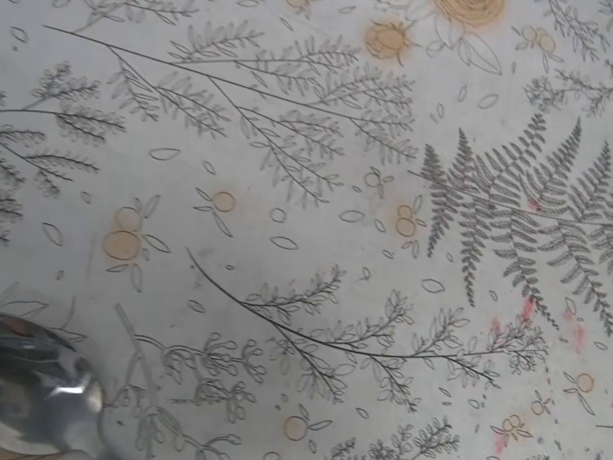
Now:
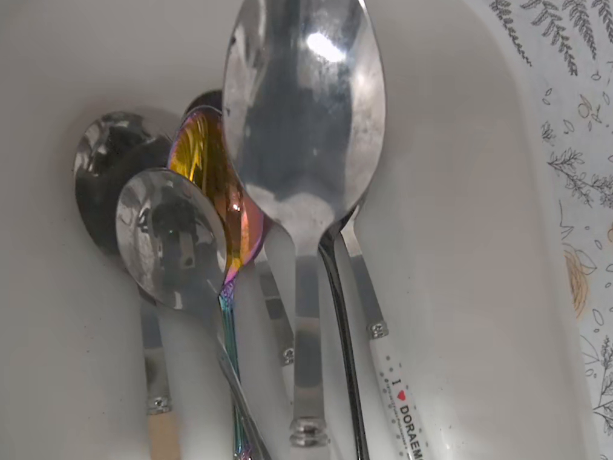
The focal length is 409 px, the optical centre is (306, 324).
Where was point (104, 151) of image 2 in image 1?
moved
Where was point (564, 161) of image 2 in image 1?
out of view
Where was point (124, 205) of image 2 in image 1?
moved
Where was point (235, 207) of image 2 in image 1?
moved
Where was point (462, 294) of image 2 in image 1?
out of view
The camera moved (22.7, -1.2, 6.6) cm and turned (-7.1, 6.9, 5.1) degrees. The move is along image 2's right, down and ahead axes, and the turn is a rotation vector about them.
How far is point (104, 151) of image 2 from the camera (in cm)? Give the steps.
Match in image 1: it moved, so can't triangulate
Estimated depth ~ 13.9 cm
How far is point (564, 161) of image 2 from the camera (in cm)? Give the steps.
Match in image 1: out of view, so can't triangulate
Estimated depth ~ 21.7 cm
